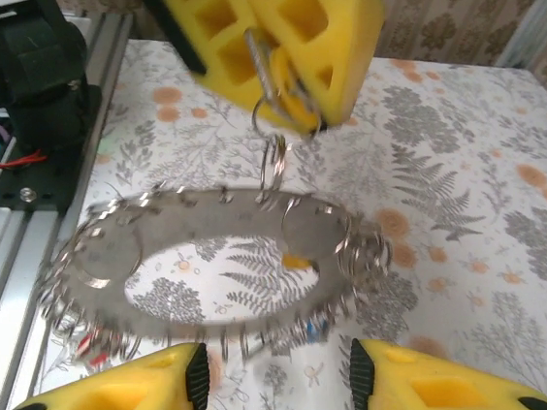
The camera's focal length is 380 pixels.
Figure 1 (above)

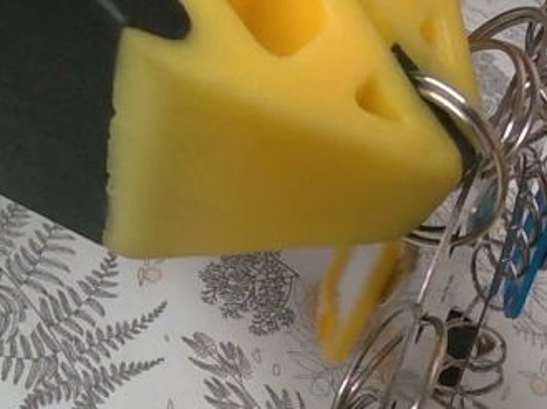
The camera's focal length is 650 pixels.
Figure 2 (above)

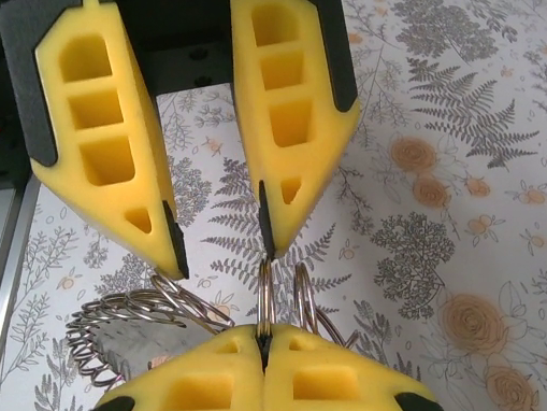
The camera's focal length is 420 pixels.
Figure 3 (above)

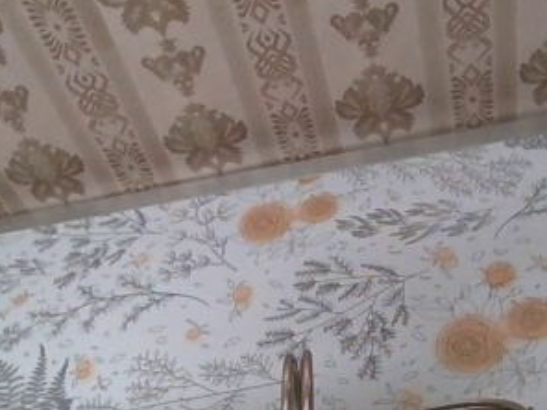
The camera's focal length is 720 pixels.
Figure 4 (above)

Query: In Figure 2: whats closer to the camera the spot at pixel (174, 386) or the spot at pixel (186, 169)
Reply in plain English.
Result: Between the spot at pixel (186, 169) and the spot at pixel (174, 386), the nearer to the camera turns out to be the spot at pixel (186, 169).
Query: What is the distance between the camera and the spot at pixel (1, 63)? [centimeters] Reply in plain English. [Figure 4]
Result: The spot at pixel (1, 63) appears at a camera distance of 53.9 centimetres.
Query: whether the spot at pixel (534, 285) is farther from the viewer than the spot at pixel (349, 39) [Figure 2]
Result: Yes.
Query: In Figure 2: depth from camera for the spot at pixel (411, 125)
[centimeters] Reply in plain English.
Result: Seen from the camera, the spot at pixel (411, 125) lies at a depth of 6.7 centimetres.
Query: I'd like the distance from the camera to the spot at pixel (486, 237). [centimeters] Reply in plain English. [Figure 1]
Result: The spot at pixel (486, 237) lies at roughly 41.8 centimetres from the camera.
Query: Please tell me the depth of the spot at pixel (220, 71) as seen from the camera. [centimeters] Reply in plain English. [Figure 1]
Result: The spot at pixel (220, 71) has a depth from the camera of 10.6 centimetres.
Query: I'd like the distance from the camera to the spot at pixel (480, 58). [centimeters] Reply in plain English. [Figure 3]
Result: Along the camera's viewing axis, the spot at pixel (480, 58) is 44.1 centimetres out.
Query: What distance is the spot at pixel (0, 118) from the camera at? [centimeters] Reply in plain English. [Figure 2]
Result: In camera coordinates, the spot at pixel (0, 118) has a depth of 7.3 centimetres.
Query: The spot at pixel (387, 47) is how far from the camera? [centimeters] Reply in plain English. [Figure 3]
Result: The spot at pixel (387, 47) is at a depth of 45.5 centimetres.
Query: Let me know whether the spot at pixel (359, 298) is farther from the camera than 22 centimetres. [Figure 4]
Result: Yes.
